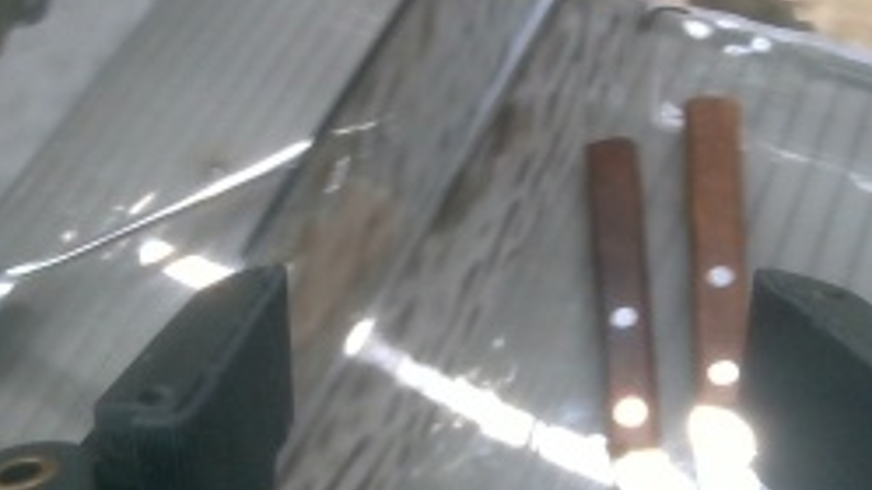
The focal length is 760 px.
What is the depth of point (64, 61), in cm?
28.2
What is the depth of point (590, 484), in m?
0.20
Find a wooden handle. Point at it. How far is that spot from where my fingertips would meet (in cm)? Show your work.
Where the fingertips would meet: pixel (507, 311), depth ≈ 11.2 cm
Wooden handle: pixel (614, 187), depth ≈ 22.9 cm
Ahead = object depth − fingertip depth = 22.9 − 11.2 = 11.7 cm
Right of the fingertips ≈ 4.1 cm
Down from the fingertips ≈ -3.0 cm
Straight-line distance = √(ahead² + right² + down²) = √(11.7² + 4.1² + (-3.0)²) = 12.8 cm
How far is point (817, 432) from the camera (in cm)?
8.3
